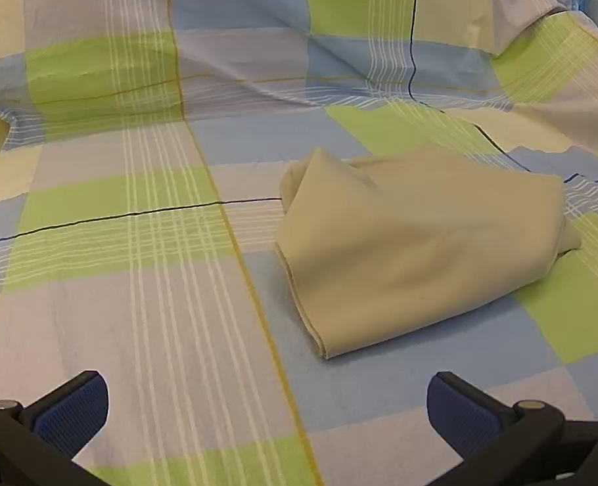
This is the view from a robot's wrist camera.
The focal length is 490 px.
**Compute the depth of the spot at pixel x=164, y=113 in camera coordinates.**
Around 53.6 centimetres

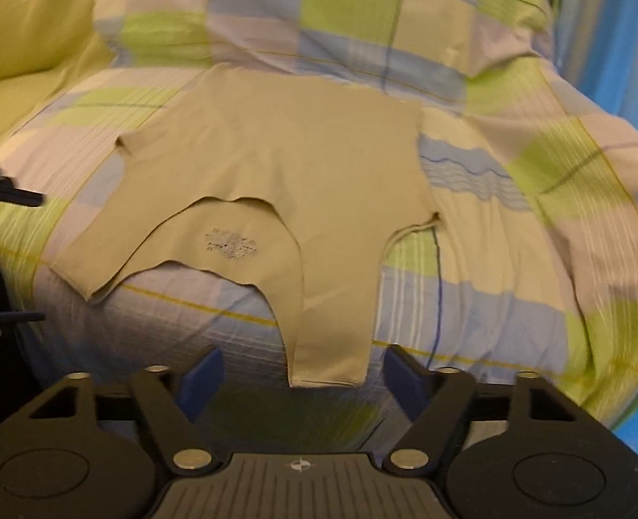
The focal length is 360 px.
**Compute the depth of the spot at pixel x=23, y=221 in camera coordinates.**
Around 25.9 centimetres

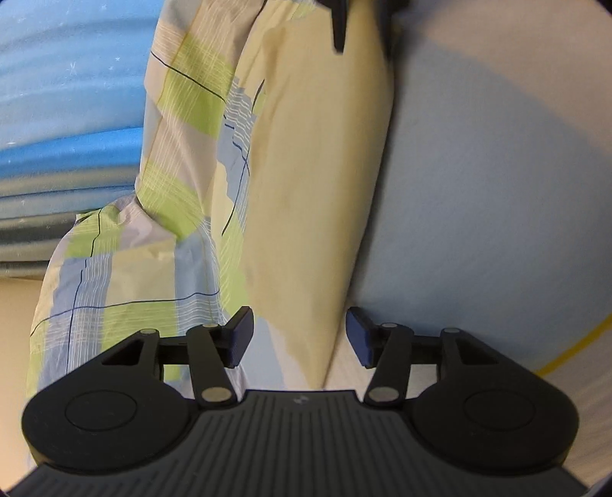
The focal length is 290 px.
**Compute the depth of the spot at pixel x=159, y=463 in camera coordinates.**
Around 3.7 centimetres

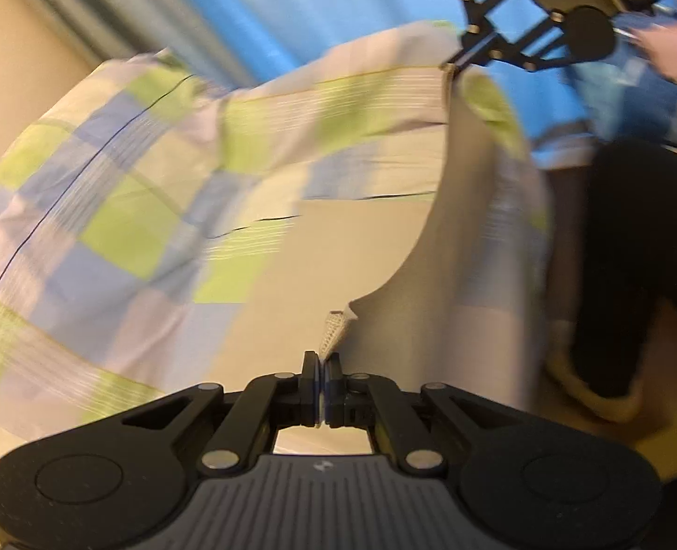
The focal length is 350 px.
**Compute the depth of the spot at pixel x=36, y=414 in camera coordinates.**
Around 31.7 centimetres

